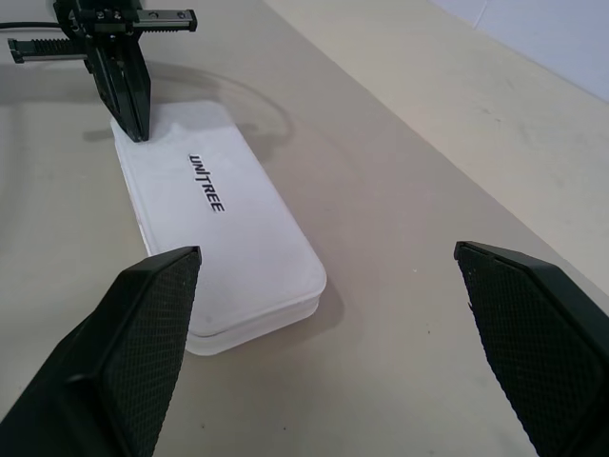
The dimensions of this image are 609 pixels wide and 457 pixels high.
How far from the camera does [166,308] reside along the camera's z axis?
7.8cm

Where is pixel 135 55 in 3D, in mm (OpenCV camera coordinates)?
(-122, -127, 277)

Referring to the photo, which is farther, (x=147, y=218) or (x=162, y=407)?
(x=147, y=218)

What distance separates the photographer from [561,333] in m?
0.063

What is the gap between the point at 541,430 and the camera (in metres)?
0.067

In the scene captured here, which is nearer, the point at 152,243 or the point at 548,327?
the point at 548,327

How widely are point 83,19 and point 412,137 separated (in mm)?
305

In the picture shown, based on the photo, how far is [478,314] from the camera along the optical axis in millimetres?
91

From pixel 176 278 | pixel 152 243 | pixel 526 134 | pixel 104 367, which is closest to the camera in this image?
pixel 104 367

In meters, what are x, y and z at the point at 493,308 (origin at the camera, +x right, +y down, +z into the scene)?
(0.043, 0.018, 0.084)

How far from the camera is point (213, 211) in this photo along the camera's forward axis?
0.775 feet

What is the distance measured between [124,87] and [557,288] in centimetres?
28.5

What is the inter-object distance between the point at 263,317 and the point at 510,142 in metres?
0.399

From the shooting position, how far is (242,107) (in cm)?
35.9

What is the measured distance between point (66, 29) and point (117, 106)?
7.3 centimetres

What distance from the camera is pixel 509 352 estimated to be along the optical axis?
0.077 m

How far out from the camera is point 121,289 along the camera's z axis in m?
0.070

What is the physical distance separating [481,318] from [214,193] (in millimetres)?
191

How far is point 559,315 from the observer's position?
0.211 feet

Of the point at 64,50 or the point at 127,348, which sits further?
the point at 64,50

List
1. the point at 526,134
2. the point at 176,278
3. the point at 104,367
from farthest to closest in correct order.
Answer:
the point at 526,134 → the point at 176,278 → the point at 104,367

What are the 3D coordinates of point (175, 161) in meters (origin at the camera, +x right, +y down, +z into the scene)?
(-0.087, -0.046, 0.263)
